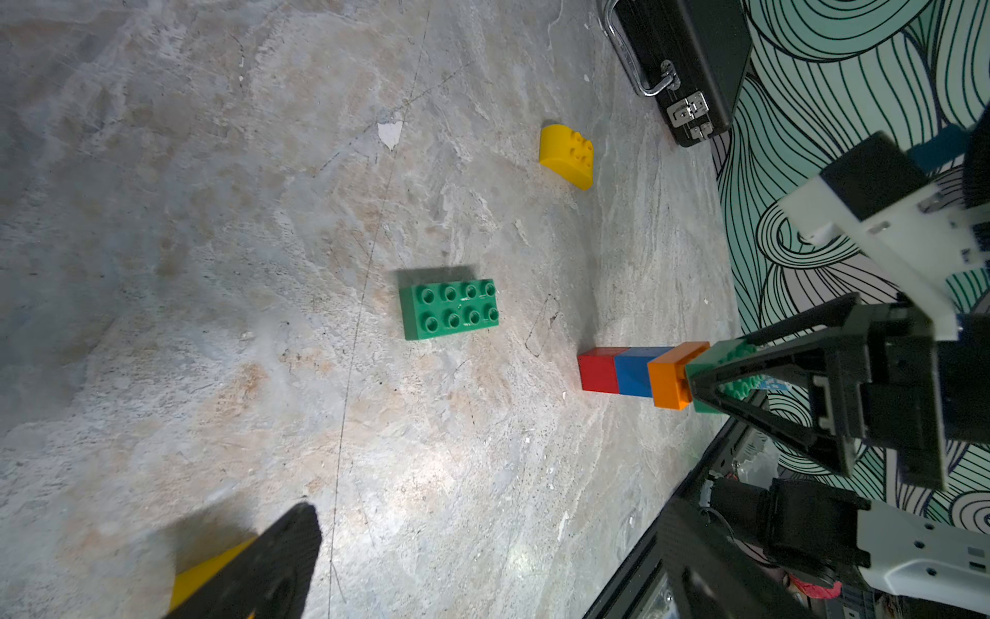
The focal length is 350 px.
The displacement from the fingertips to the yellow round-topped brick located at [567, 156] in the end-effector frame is 70 mm right, 67 mm up and 273 mm forward.
